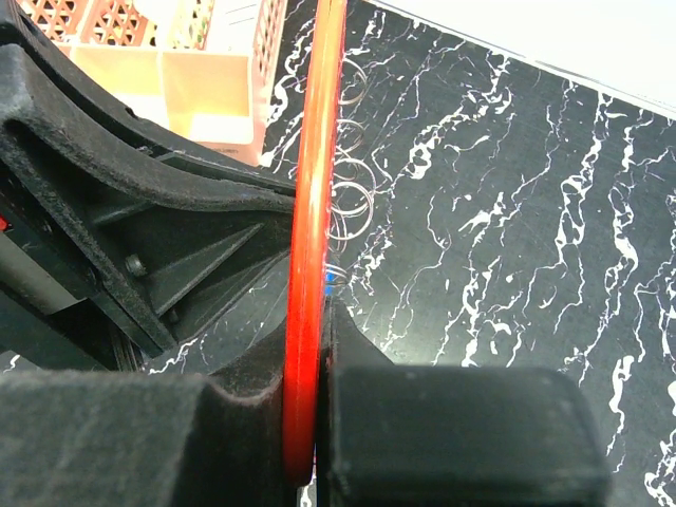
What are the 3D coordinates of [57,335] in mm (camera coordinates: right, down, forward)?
(-69, 19, 102)

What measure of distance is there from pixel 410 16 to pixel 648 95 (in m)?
0.286

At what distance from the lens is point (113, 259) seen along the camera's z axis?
0.108 m

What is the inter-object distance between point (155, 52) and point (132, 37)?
136 millimetres

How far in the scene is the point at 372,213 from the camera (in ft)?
1.356

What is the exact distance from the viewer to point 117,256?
0.114 meters

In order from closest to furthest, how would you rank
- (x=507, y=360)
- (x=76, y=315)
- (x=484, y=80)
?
(x=76, y=315), (x=507, y=360), (x=484, y=80)

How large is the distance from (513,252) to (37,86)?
15.46 inches

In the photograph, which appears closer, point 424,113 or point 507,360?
point 507,360

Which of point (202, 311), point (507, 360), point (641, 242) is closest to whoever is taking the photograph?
point (202, 311)

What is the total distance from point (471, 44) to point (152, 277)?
48.8cm

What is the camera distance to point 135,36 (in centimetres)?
47.0

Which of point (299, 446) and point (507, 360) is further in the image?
point (507, 360)

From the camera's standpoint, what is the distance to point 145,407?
0.035 meters

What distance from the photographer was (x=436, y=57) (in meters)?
0.481

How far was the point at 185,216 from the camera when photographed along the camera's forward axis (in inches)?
5.01

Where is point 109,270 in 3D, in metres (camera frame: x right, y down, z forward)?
(-0.059, 0.003, 0.107)

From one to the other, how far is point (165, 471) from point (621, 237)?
18.63 inches

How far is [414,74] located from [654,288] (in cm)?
33.0

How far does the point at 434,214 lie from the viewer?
0.413 metres

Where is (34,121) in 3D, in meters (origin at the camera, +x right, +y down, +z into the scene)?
(-0.055, -0.025, 0.075)

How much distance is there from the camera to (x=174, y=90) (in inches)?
15.46

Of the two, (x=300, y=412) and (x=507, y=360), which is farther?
(x=507, y=360)
